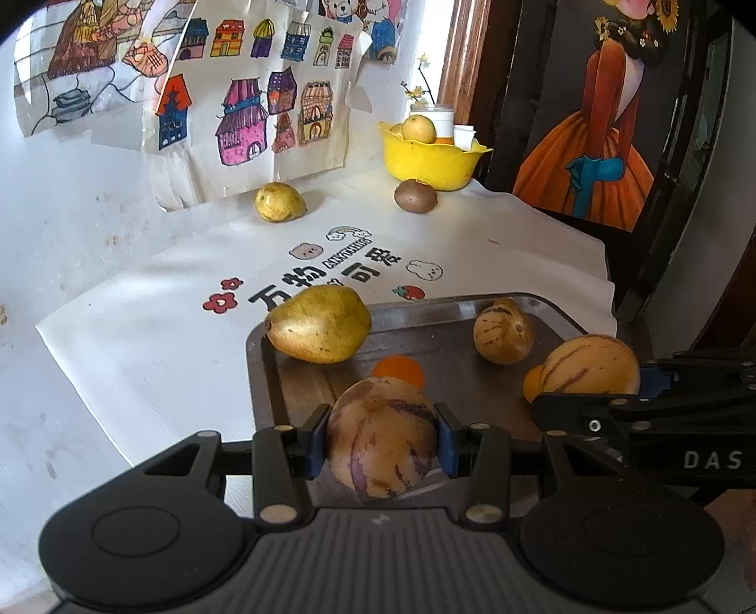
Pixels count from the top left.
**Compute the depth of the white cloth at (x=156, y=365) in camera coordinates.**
22.4 cm

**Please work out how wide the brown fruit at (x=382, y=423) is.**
4.0 cm

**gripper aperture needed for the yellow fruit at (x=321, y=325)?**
6.4 cm

